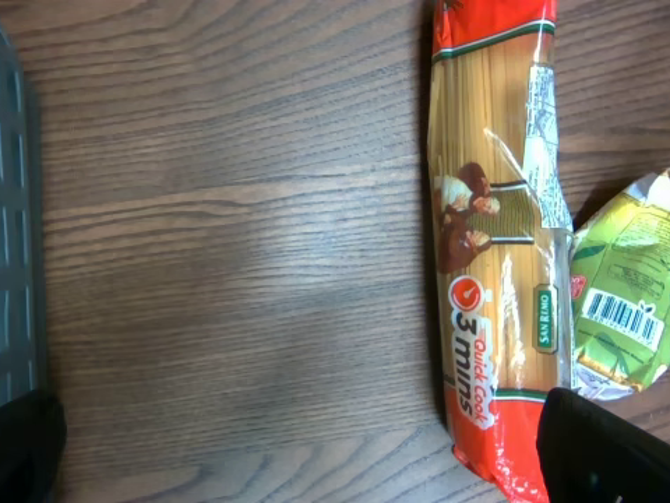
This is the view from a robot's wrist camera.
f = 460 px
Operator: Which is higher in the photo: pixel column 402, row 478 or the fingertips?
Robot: the fingertips
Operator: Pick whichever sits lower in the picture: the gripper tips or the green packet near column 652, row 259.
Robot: the gripper tips
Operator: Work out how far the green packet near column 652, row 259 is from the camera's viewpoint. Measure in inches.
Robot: about 9.1 in
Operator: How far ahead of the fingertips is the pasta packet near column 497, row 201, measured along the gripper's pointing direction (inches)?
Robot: about 5.6 in
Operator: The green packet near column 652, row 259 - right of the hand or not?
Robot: yes
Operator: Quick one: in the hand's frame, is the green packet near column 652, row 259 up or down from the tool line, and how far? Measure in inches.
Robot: 1.3 in down
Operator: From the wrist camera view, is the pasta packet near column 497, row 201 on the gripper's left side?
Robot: no
